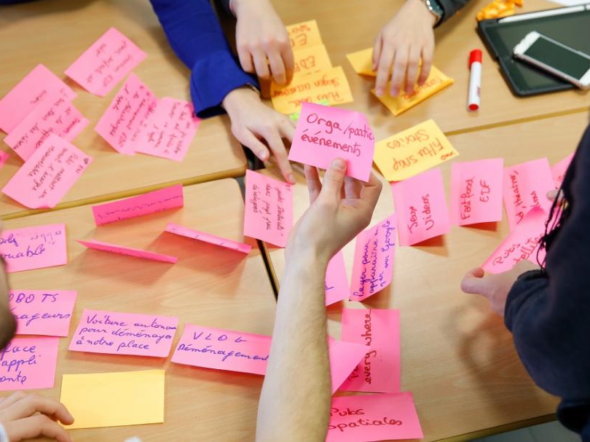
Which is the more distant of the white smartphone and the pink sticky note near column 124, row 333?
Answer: That would be the white smartphone.
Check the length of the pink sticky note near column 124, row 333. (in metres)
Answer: Approximately 0.121 meters.
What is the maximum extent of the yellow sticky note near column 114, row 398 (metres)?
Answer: It's 0.121 meters long.
